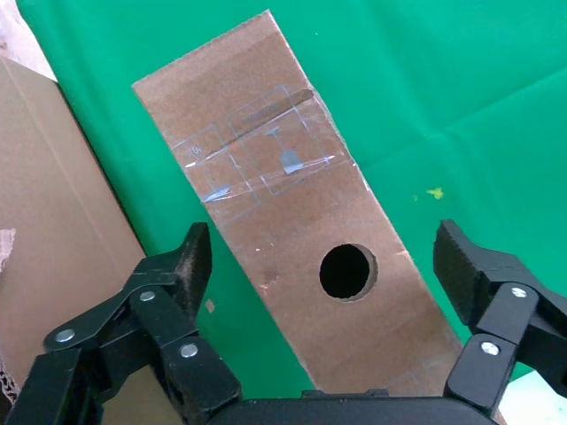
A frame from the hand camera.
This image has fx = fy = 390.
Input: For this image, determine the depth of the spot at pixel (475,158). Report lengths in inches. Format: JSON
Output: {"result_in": 15}
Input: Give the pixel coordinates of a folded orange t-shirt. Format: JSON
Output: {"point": null}
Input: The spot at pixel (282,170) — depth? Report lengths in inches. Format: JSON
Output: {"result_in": 5}
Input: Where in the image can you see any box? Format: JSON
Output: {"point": [293, 204]}
